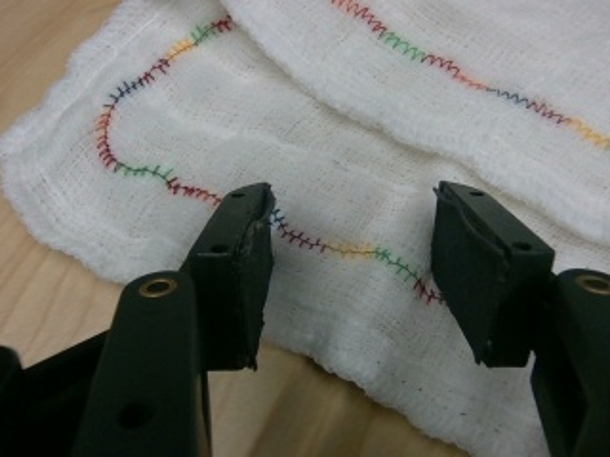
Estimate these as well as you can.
Input: I'm checking: the surface at (x=119, y=278) further than 5 cm from the camera? Return a boolean.
Output: true
Input: Say whether the surface at (x=223, y=284) is located less than 14 cm from the camera that shot this. Return a boolean.
Output: true
Input: Distance of the surface at (x=223, y=284) relative to the surface at (x=365, y=433)? Answer in cm.
Output: It's about 5.2 cm.
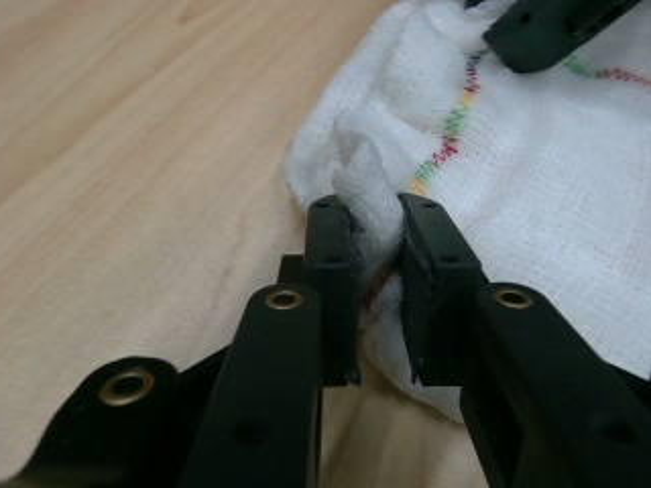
Input: I'm checking: the surface at (x=387, y=110) further than 20 cm from the camera? Return a boolean.
Output: false
Input: Say whether the surface at (x=208, y=169) is located less than 8 cm from the camera that shot this. Return a boolean.
Output: false
Input: Distance of the surface at (x=17, y=37) relative to the surface at (x=78, y=297)? Answer in cm.
Output: It's about 9.6 cm.
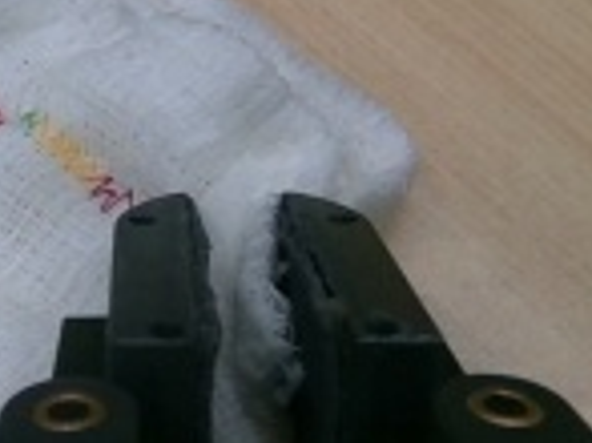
Input: I'm checking: the surface at (x=122, y=126) further than 5 cm from the camera? Return a boolean.
Output: true
Input: Say whether the surface at (x=493, y=179) is located less than 30 cm from the camera that shot this. Return a boolean.
Output: true
Input: Distance of the surface at (x=134, y=82) relative to the surface at (x=332, y=122)? Answer in cm.
Output: It's about 2.5 cm.
